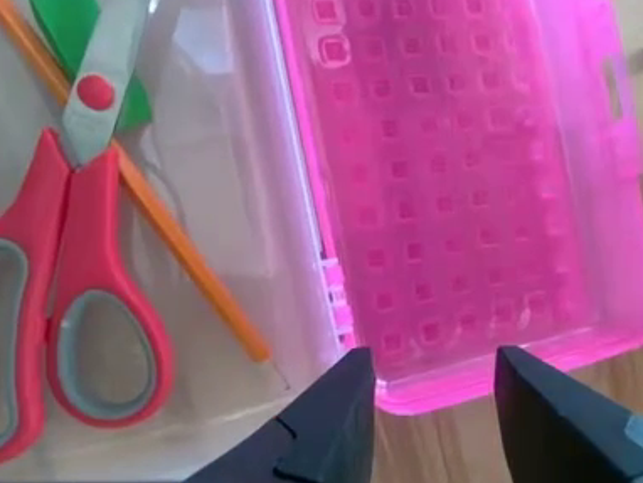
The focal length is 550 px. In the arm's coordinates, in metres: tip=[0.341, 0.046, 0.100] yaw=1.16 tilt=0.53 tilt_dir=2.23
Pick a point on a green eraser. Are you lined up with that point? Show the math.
Green eraser: pixel (64, 5)
Where the gripper would land: (339, 351)
Offset right in the image ≈ -0.099 m
Offset up in the image ≈ 0.116 m
Image right, in the arm's axes = (cos(yaw), sin(yaw)) = (cos(1.16), sin(1.16)) = (0.399, 0.917)
Image up, in the arm's axes = (-sin(yaw), cos(yaw)) = (-0.917, 0.399)
Move = offset right * image right + offset up * image up = -0.099 * (0.399, 0.917) + 0.116 * (-0.917, 0.399) = (-0.146, -0.044) m
Target = tip + move = (0.341, 0.046) + (-0.146, -0.044) = (0.195, 0.002) m
Length of the move = sqrt((-0.146)^2 + (-0.044)^2) = 0.152 m
Lined up (within 0.02 m)? 0.152 >= 0.02, so no
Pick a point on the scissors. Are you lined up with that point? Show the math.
Scissors: pixel (53, 231)
Where the gripper would land: (339, 351)
Offset right in the image ≈ -0.095 m
Offset up in the image ≈ 0.037 m
Image right, in the arm's axes = (cos(yaw), sin(yaw)) = (cos(1.16), sin(1.16)) = (0.399, 0.917)
Image up, in the arm's axes = (-sin(yaw), cos(yaw)) = (-0.917, 0.399)
Move = offset right * image right + offset up * image up = -0.095 * (0.399, 0.917) + 0.037 * (-0.917, 0.399) = (-0.072, -0.072) m
Target = tip + move = (0.341, 0.046) + (-0.072, -0.072) = (0.269, -0.026) m
Length of the move = sqrt((-0.072)^2 + (-0.072)^2) = 0.102 m
Lined up (within 0.02 m)? 0.102 >= 0.02, so no
